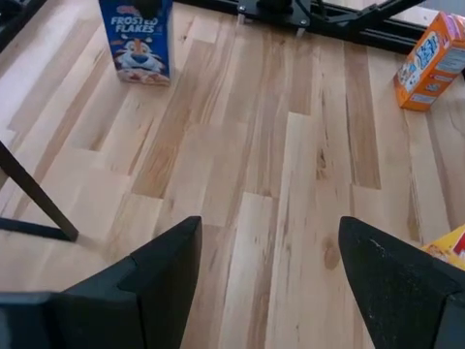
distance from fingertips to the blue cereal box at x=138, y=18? 34 cm
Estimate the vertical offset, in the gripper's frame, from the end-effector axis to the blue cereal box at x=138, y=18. 10 cm up
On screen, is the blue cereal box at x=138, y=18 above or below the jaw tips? above
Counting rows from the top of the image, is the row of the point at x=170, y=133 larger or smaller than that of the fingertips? smaller
